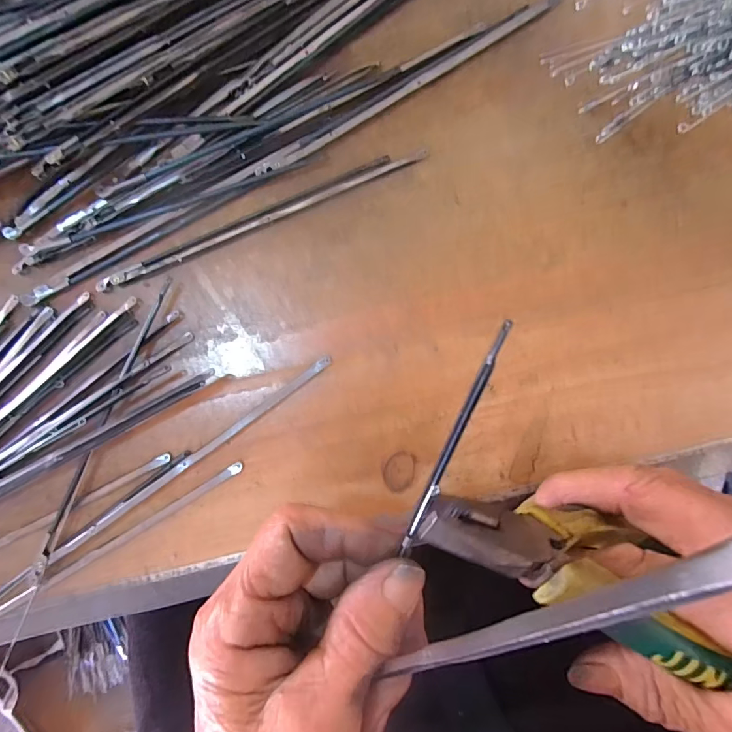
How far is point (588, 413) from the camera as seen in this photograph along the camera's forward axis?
0.763 feet

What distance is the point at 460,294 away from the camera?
0.23m

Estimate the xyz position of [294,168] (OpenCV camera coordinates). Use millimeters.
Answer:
(-40, -108, 236)

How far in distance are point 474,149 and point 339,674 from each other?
9.57 inches

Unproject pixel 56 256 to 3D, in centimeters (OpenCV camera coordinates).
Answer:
(-17.2, -6.1, 23.0)

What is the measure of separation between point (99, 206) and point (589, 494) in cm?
27.4

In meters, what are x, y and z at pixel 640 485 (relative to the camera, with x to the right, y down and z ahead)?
(0.101, 0.044, 0.172)

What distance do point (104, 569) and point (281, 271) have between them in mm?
183

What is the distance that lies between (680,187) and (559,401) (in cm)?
12.6

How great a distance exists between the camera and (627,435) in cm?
23.3

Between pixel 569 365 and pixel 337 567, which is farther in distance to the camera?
pixel 569 365

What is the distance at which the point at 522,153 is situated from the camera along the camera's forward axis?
9.40 inches

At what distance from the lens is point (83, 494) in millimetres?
224

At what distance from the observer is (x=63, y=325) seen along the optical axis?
226 millimetres

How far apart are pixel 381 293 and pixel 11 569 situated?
250 mm

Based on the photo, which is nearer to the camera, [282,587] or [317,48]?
[282,587]

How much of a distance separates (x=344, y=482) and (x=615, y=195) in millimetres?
206

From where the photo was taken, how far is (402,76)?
23.8 centimetres

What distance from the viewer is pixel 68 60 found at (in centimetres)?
20.4

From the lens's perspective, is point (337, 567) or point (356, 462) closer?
point (337, 567)

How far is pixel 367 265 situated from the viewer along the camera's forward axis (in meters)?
0.23
